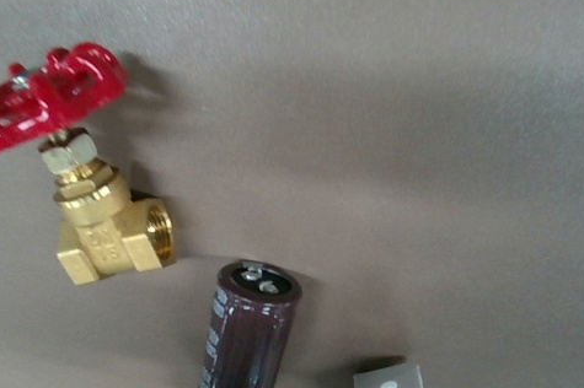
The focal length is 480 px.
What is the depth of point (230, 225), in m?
0.173
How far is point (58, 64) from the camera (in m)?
0.137
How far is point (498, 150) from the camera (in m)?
0.152
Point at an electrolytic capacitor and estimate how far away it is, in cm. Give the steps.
Location: (246, 348)
Opposite edges: (205, 344), (282, 359)
Span in the image = √((282 - 205)² + (359 - 344)²) = 78 px
Actual span ≈ 2.7 cm
Distance = focal length · actual span / span in the image = 480 · 2.7 / 78 = 16.6 cm
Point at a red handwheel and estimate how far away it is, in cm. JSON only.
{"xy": [76, 86], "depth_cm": 12.6}
